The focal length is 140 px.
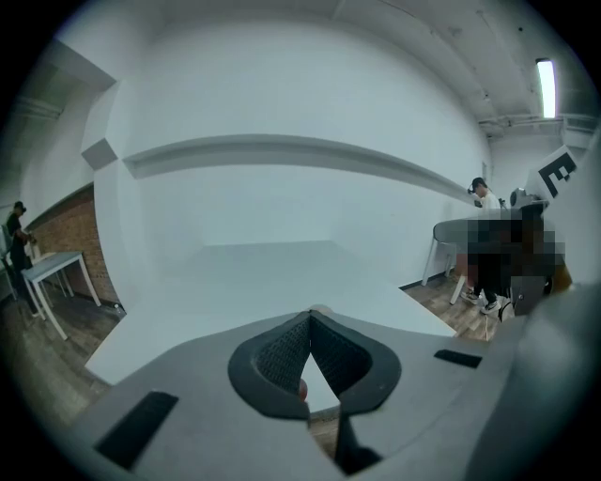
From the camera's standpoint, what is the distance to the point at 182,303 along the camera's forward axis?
406 mm

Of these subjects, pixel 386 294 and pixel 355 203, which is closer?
pixel 386 294

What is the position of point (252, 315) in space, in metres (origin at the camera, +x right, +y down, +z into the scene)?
(-0.170, 0.239, 0.410)

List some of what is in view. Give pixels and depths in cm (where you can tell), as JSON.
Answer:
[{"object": "table", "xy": [264, 273], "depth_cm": 66.1}, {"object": "seated person", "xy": [489, 248]}]

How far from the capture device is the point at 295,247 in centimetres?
101.4

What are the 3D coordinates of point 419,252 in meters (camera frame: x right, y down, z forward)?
(1.517, 0.154, 1.600)

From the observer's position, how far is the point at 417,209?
4.572 ft

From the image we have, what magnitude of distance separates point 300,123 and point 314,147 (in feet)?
0.74

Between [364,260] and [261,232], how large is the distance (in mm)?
1031

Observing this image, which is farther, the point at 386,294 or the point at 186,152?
the point at 186,152

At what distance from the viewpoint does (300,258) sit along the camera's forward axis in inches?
32.67

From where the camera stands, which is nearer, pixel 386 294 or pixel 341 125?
pixel 386 294

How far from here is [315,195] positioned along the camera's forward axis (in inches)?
42.78

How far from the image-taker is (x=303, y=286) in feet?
1.87

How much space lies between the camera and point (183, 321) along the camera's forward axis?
1.101 ft

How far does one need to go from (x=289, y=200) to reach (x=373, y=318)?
3.030 feet

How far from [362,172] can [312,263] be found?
92.1 centimetres

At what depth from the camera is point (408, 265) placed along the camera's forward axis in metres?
1.61
